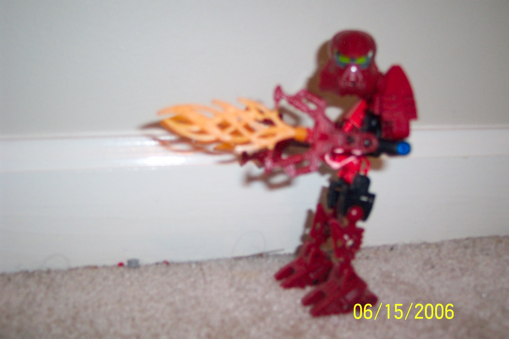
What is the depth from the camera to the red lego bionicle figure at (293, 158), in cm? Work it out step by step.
Edges: (221, 100), (372, 304)
True span across the view: about 16.0 cm
Span in the image = sqrt((372 - 221)^2 + (304 - 100)^2) = 254 px
Focal length: about 540 px
Depth = focal length * true span / span in the image = 540 * 16.0 / 254 = 34.0 cm
